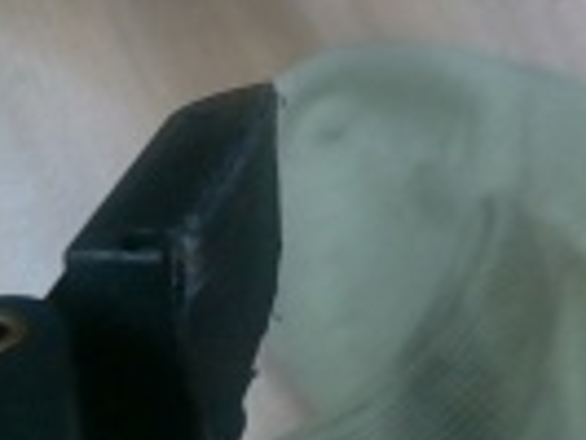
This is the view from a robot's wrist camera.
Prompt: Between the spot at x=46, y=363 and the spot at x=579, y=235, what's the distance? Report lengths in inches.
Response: 4.3 inches

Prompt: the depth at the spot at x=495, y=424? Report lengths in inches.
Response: 5.9 inches

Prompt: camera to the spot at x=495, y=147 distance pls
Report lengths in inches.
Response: 6.5 inches

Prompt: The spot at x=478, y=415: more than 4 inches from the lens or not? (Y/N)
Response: Y

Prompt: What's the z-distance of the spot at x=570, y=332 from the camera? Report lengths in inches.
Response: 6.0 inches

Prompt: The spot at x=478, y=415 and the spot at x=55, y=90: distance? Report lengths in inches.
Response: 3.8 inches

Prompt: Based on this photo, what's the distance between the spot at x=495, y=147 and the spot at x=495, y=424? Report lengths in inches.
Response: 1.9 inches

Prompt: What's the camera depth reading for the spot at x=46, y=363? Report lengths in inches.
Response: 2.7 inches

